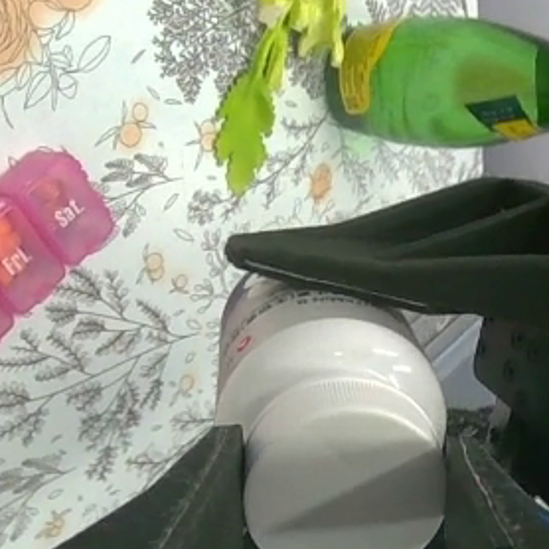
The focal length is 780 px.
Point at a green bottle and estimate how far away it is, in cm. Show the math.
Pixel: (419, 81)
Opposite edges: (506, 28), (506, 139)
Span in the image = 139 - 28 = 111 px
Physical span ~ 5.5 cm
Depth = focal length * physical span / span in the image = 780 * 5.5 / 111 = 38.6 cm
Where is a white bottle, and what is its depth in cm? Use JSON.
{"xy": [332, 390], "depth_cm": 14.2}
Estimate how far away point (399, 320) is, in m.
0.18
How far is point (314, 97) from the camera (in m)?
0.43
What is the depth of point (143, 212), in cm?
35.6
